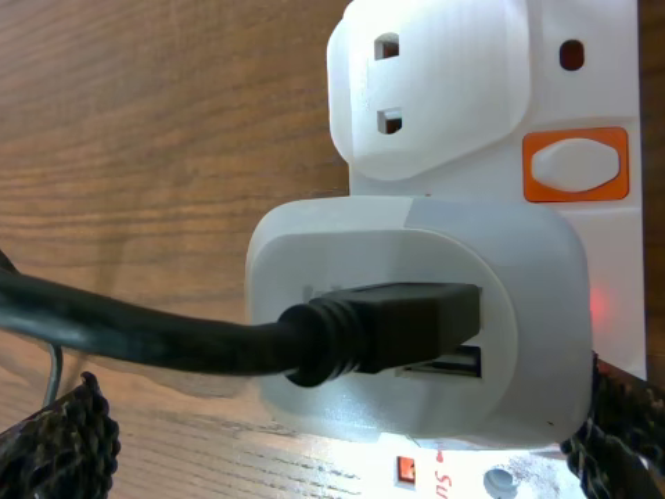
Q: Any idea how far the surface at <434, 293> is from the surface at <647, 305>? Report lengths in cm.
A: It comes to 8.2 cm.
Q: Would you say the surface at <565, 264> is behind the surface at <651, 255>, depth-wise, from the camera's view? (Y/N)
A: N.
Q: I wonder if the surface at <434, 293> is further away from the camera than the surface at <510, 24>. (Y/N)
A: N.
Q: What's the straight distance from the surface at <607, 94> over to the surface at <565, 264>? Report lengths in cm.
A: Estimated: 4.6 cm.
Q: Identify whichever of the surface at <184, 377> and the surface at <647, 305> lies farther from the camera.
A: That would be the surface at <184, 377>.
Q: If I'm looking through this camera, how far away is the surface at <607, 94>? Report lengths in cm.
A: That's 9.7 cm.
